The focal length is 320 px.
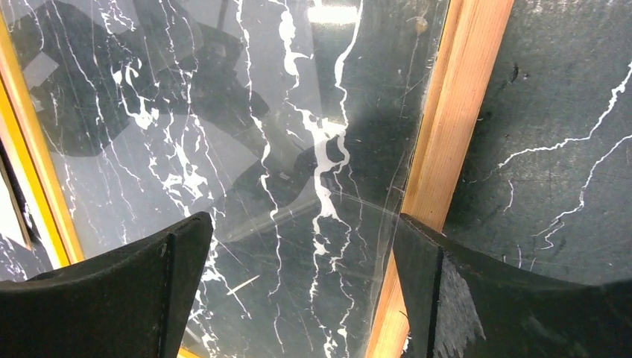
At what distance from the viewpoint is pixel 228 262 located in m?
0.24

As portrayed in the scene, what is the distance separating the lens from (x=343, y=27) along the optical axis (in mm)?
143

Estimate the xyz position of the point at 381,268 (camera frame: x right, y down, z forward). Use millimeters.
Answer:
(38, 50, 189)

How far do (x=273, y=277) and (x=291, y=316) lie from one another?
3.5cm

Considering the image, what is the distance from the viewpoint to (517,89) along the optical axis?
127 millimetres

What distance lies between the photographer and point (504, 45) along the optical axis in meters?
0.12

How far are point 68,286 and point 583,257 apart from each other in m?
0.19

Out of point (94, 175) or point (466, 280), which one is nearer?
point (466, 280)

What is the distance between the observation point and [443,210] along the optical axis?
14.4 cm

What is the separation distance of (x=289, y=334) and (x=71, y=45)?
0.835ft

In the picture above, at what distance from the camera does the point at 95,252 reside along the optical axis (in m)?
0.32

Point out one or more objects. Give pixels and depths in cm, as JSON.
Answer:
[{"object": "pane", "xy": [246, 149], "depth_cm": 19.1}]

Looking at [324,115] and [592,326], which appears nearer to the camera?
[592,326]

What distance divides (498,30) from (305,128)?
0.09m

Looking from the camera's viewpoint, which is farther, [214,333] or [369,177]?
[214,333]

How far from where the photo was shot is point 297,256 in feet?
0.69

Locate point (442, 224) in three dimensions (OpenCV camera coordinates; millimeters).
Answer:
(58, 19, 148)

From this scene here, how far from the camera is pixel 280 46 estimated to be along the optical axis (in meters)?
0.16
